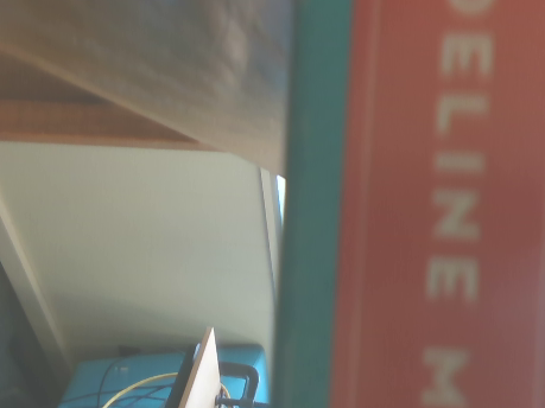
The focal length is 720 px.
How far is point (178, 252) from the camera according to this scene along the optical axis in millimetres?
1676

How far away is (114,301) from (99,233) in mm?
228

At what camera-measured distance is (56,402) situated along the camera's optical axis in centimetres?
204.6

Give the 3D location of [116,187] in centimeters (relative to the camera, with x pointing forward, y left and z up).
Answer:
(158.1, 33.9, 3.5)

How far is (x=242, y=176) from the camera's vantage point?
4.942 ft

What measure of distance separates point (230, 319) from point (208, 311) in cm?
6.1

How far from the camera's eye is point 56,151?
5.050ft

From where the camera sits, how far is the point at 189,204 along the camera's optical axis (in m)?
1.58

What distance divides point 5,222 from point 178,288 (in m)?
0.43

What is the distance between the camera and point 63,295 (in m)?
1.83

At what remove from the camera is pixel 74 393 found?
1.78 metres

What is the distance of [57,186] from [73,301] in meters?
0.37

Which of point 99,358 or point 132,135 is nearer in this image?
point 132,135

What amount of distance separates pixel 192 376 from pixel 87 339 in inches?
35.15

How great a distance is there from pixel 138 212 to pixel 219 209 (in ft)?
0.61

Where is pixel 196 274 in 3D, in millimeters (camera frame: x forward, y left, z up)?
(1716, 181, -169)

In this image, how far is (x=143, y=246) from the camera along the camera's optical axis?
1681 millimetres

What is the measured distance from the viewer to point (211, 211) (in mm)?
1582

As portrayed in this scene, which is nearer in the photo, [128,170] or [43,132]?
[43,132]

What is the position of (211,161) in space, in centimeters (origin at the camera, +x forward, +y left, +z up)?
(149.5, 12.5, 8.7)

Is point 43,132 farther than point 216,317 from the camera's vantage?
No
